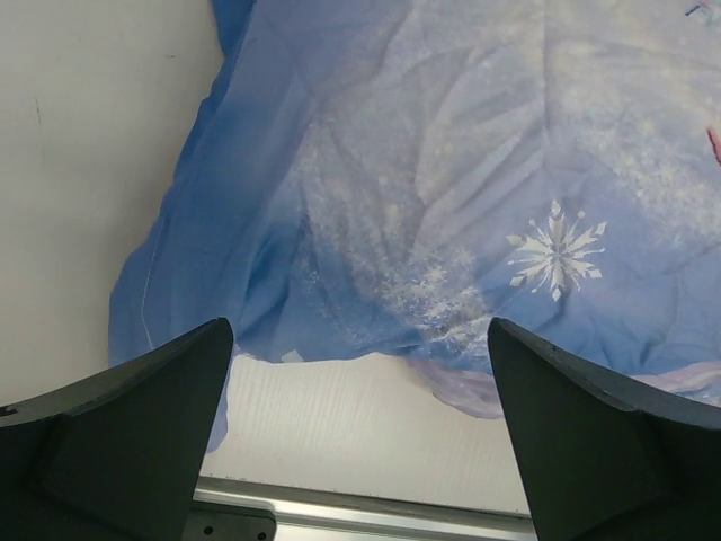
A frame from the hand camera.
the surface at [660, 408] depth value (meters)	0.075
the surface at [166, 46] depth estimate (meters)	0.296
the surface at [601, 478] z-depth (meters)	0.080
